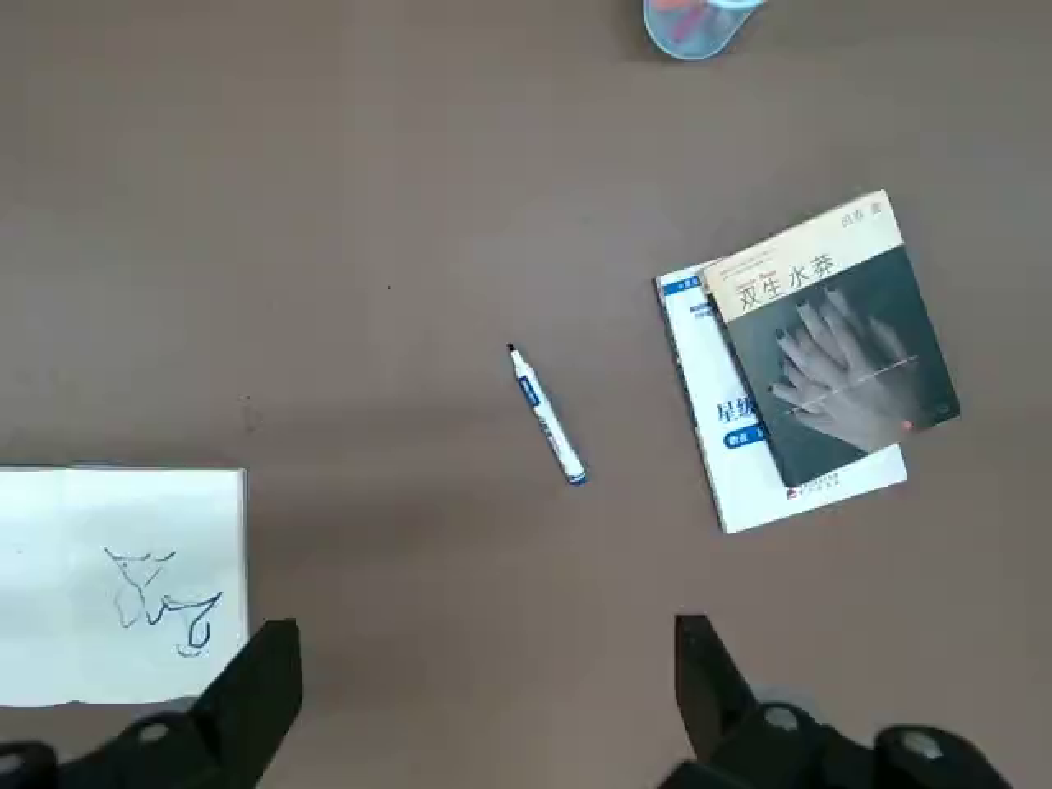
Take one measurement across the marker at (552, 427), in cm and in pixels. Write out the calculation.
Physical span ≈ 13.9 cm
Endpoints: (509, 343), (581, 484)
Span in pixels = sqrt((581 - 509)^2 + (484 - 343)^2) = 158 px
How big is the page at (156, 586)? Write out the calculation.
Physical span ≈ 20.8 cm
Endpoints: (156, 470), (156, 701)
Span in pixels = 701 - 470 = 231 px
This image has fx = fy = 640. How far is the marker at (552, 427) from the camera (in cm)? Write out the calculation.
Depth = focal length * physical span / span in pixels = 640 * 13.9 / 158 = 56.3 cm
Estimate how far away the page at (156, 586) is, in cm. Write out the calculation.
Depth = focal length * physical span / span in pixels = 640 * 20.8 / 231 = 57.6 cm
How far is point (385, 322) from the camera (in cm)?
55.2
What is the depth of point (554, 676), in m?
0.59
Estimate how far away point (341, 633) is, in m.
0.58
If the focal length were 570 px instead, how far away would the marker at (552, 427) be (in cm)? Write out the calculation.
Depth = focal length * physical span / span in pixels = 570 * 13.9 / 158 = 50.1 cm
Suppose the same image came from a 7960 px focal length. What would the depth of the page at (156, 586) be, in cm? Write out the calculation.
Depth = focal length * physical span / span in pixels = 7960 * 20.8 / 231 = 716.7 cm
